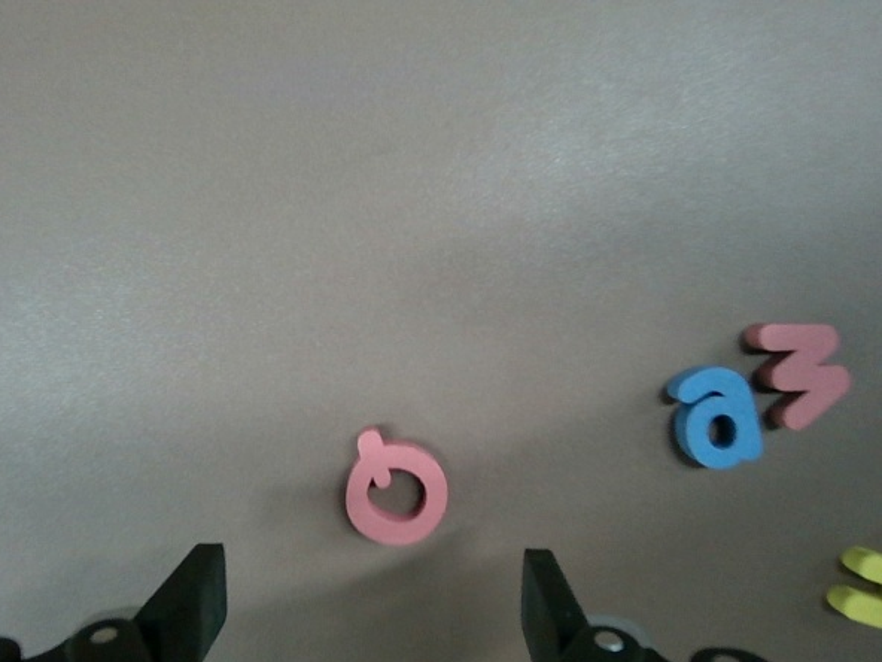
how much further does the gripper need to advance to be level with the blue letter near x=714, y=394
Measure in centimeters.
2.5cm along the approach axis.
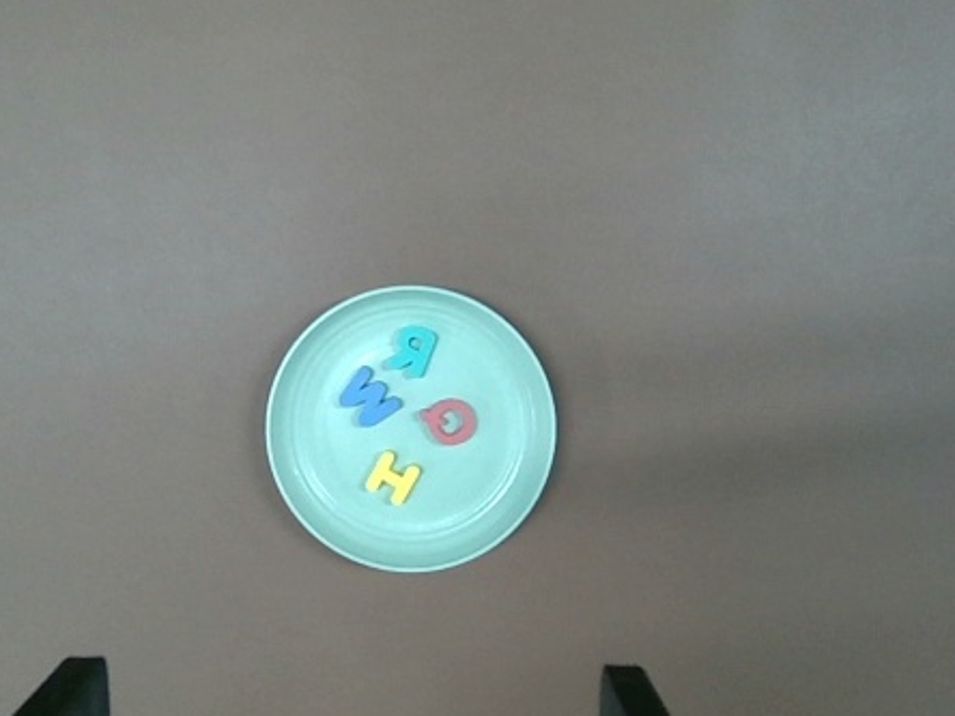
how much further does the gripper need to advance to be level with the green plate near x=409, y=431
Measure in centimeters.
43.3cm along the approach axis.
